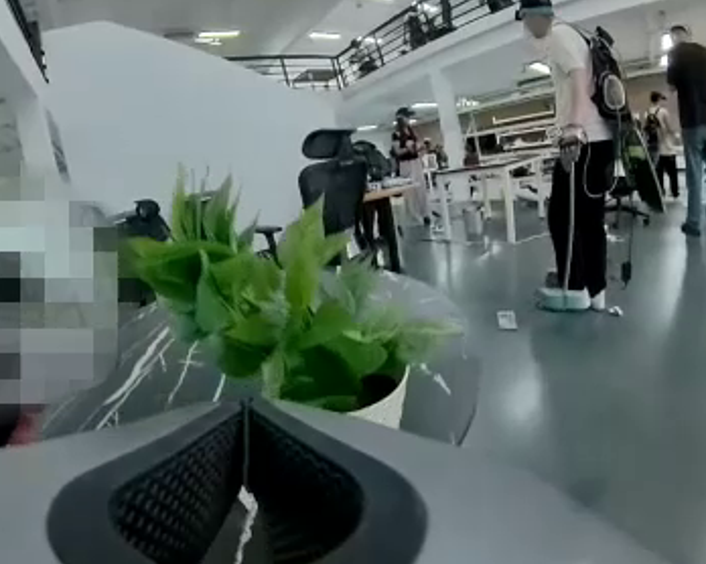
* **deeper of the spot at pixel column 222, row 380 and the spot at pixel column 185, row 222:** spot at pixel column 222, row 380
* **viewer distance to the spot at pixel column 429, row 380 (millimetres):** 364
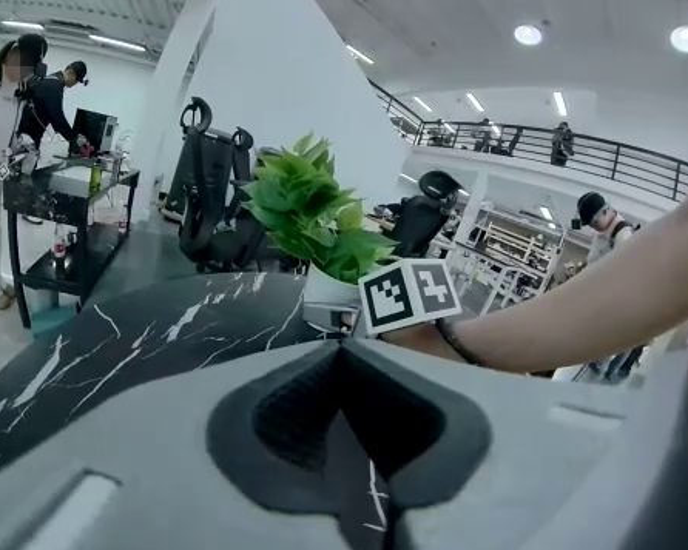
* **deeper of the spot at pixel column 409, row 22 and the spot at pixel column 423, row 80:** spot at pixel column 423, row 80
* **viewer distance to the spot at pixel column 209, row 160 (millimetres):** 1900
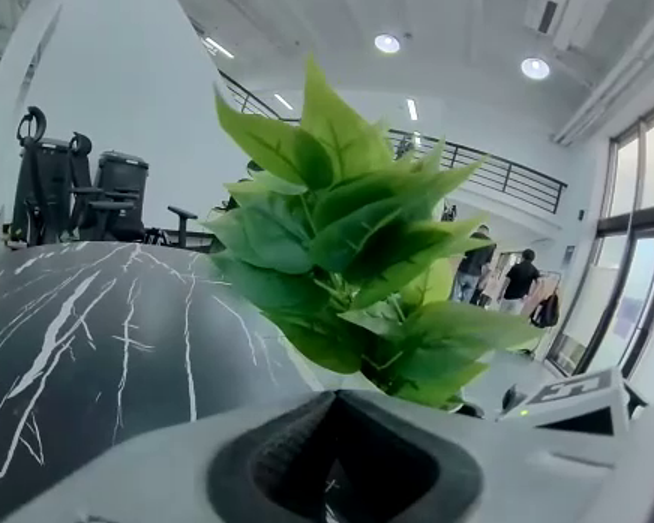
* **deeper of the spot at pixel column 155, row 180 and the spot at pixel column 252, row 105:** spot at pixel column 252, row 105
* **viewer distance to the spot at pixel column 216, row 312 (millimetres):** 359
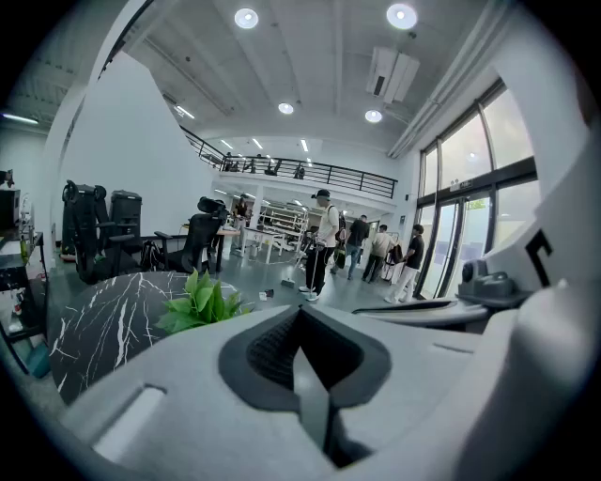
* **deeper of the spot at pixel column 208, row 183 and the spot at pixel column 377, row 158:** spot at pixel column 377, row 158
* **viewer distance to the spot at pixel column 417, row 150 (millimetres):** 3373
